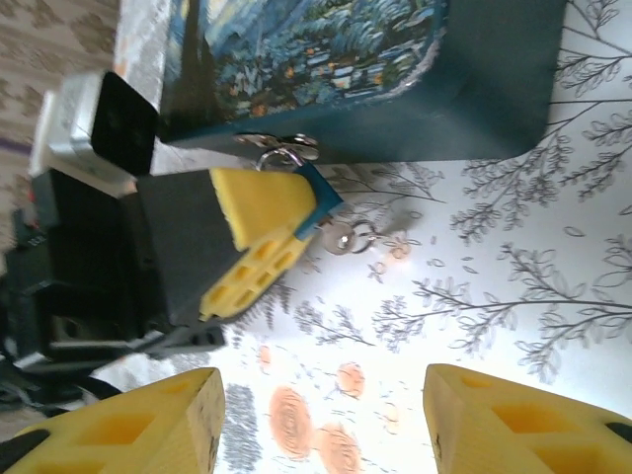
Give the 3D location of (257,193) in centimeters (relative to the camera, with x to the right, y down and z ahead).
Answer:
(-2.3, -1.6, 14.5)

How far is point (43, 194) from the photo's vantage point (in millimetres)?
132

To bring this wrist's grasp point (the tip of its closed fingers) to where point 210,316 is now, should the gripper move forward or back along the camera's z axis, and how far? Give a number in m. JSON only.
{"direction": "forward", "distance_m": 0.063}

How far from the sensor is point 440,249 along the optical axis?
0.159 meters

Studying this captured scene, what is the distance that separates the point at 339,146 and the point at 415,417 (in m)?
0.116

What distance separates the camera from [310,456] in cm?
20.5

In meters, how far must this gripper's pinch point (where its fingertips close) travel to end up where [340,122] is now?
0.074

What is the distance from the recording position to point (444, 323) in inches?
6.10

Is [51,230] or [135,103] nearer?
[51,230]

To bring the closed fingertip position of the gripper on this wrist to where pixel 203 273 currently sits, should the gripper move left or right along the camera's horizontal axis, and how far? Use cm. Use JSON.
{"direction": "left", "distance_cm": 4.2}

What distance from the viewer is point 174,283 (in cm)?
13.7

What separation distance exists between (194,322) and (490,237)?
0.383 feet

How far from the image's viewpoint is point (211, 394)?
0.086m

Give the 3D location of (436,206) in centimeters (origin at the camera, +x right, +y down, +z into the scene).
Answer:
(5.0, -1.3, 16.2)

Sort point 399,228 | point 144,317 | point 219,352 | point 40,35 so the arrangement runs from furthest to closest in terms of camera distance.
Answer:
point 40,35 → point 219,352 → point 399,228 → point 144,317

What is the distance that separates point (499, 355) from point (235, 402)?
7.45 inches

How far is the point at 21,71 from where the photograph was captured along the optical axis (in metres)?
0.595

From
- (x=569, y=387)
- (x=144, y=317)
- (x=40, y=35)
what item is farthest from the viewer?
(x=40, y=35)

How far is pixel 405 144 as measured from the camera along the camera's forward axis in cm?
13.9

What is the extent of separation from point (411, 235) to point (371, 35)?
0.310 feet

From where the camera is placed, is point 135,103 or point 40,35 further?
point 40,35

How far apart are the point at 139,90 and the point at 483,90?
19.54 inches

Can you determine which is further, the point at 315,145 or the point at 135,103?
the point at 135,103

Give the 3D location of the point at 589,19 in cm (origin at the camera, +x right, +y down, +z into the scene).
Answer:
(8.9, -7.1, 12.5)

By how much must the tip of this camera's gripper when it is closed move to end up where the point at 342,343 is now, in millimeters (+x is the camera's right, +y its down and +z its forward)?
(11, 18, 102)

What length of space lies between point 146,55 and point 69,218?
433 mm

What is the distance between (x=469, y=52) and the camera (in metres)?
0.088
